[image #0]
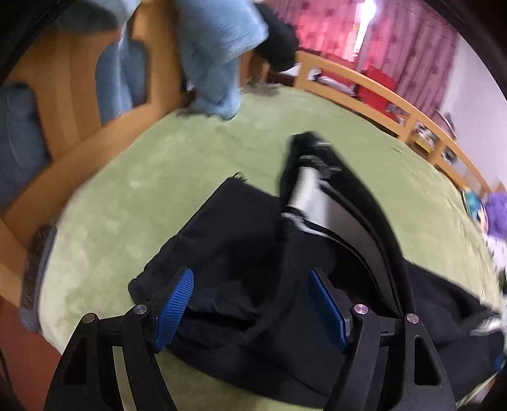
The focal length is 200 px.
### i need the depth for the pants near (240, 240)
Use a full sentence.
The scene depth at the pants near (240, 240) is 8.2 in.

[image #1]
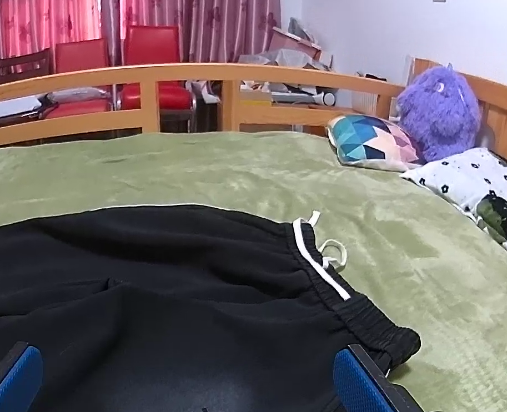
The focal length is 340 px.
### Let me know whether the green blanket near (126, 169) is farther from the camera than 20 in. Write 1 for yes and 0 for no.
1

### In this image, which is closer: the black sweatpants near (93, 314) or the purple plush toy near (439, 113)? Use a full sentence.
Out of the black sweatpants near (93, 314) and the purple plush toy near (439, 113), closest to the camera is the black sweatpants.

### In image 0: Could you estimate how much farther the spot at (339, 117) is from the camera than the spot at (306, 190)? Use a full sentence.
The depth of the spot at (339, 117) exceeds that of the spot at (306, 190) by 22.2 in.

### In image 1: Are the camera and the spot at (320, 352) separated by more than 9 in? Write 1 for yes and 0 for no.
1

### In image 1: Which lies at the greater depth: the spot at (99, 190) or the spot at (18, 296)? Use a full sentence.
Between the spot at (99, 190) and the spot at (18, 296), the greater distance from the camera belongs to the spot at (99, 190).

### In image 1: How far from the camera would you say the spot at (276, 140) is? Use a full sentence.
From where the picture was taken, the spot at (276, 140) is about 43.9 in away.

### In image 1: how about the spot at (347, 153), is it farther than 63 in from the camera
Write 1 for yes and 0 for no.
0

